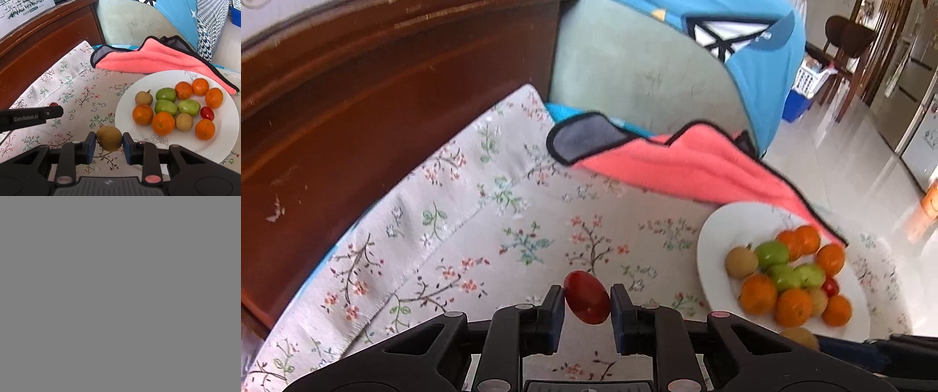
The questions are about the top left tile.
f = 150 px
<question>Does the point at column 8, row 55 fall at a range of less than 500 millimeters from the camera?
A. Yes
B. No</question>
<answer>A</answer>
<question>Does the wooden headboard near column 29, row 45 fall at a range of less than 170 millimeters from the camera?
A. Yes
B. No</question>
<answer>B</answer>
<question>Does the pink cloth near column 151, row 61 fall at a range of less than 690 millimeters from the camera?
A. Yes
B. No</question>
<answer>A</answer>
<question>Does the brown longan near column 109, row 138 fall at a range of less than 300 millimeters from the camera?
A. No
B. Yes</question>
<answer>B</answer>
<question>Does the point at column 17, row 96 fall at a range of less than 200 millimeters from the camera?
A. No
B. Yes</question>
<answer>A</answer>
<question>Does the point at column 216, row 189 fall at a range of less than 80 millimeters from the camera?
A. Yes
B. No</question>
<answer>A</answer>
